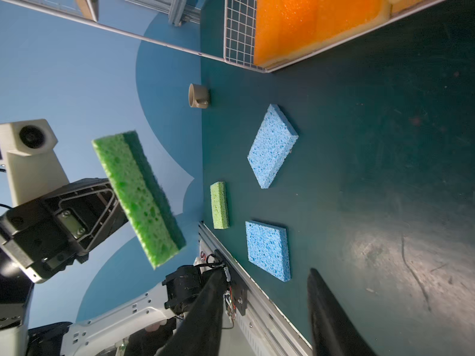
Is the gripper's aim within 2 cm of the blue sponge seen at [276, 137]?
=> nope
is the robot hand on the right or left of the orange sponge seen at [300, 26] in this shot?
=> left
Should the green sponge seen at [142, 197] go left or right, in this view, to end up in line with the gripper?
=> right
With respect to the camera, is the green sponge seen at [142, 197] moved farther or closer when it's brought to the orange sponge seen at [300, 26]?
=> farther
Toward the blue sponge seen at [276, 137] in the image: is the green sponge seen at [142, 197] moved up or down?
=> up
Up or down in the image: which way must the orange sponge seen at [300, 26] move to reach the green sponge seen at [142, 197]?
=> down
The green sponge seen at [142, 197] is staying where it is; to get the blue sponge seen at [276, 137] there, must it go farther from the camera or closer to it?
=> closer
